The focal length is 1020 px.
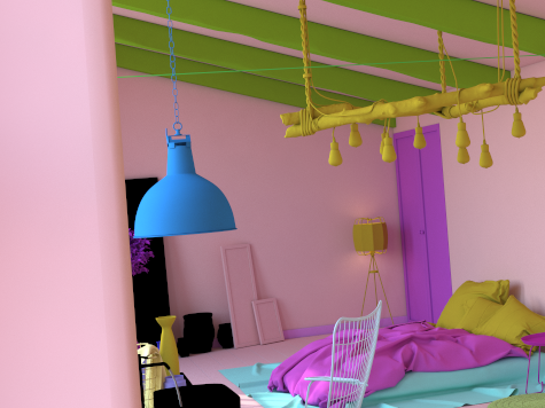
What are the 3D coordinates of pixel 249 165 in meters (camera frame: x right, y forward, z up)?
(-0.29, 13.21, 0.50)

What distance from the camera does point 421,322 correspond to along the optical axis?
1050 cm

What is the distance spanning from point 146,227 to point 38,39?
435 cm

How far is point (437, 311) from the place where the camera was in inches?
495

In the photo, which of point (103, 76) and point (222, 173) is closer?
point (103, 76)

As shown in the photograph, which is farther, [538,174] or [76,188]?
[538,174]

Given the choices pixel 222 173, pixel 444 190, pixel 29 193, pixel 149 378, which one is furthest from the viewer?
pixel 222 173

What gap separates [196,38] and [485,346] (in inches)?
182

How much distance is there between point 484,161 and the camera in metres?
7.25

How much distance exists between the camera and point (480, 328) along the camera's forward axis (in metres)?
9.73

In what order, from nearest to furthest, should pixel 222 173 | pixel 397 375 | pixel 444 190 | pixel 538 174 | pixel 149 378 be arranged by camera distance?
pixel 149 378 → pixel 397 375 → pixel 538 174 → pixel 444 190 → pixel 222 173

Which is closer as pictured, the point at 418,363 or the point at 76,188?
the point at 76,188

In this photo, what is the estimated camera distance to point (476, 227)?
11.2 metres

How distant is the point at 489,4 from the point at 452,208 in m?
4.32

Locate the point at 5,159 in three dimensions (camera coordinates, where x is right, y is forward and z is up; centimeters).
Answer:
(-21, 84, 4)

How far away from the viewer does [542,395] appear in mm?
8262

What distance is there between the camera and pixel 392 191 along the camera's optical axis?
13.6m

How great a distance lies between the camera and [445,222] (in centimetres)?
1202

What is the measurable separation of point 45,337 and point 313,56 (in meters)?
10.5

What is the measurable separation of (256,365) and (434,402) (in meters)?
3.09

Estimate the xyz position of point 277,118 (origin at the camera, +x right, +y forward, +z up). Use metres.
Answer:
(0.07, 13.30, 1.11)

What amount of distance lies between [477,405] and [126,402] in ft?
25.7

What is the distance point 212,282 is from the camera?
43.0 feet
